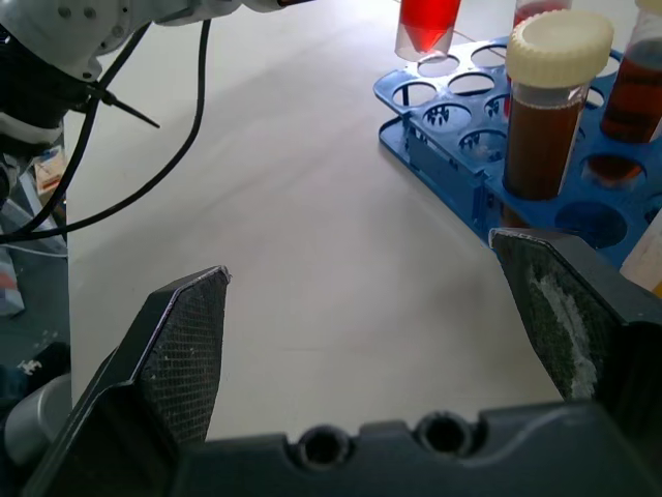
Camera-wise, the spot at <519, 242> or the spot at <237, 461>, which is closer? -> spot at <237, 461>
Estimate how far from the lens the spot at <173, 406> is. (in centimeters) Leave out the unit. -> 6.8
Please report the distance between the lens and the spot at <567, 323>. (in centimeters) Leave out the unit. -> 7.2
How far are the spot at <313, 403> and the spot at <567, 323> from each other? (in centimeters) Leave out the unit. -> 15.3
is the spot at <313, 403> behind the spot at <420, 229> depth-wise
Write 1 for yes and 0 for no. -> 0
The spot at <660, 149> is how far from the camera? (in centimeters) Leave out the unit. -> 20.7
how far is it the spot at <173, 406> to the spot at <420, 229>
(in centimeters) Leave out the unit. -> 21.5
